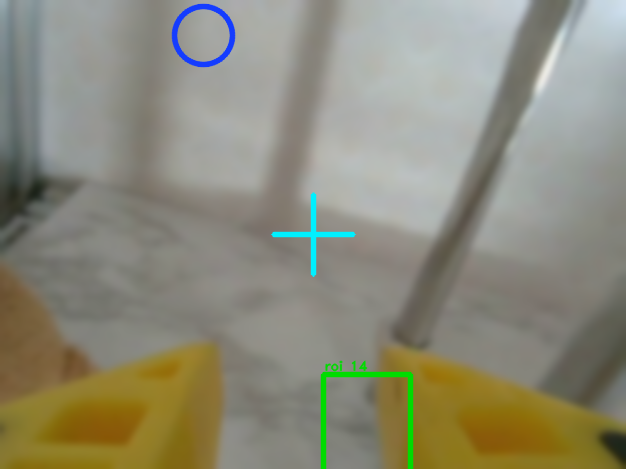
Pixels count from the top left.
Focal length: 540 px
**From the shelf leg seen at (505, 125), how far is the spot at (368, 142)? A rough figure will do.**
about 22 cm

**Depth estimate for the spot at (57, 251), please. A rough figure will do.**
about 46 cm

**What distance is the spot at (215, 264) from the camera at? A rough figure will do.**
about 50 cm

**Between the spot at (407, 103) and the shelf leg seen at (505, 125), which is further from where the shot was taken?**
the spot at (407, 103)

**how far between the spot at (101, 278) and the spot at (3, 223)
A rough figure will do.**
about 15 cm

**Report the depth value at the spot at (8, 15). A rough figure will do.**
about 44 cm

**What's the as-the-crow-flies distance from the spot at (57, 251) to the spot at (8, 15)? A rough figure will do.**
about 21 cm

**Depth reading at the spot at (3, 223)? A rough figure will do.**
about 52 cm

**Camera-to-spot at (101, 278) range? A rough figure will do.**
about 45 cm

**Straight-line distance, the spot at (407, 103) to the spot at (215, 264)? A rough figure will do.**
about 23 cm

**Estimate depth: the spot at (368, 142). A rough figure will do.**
about 49 cm

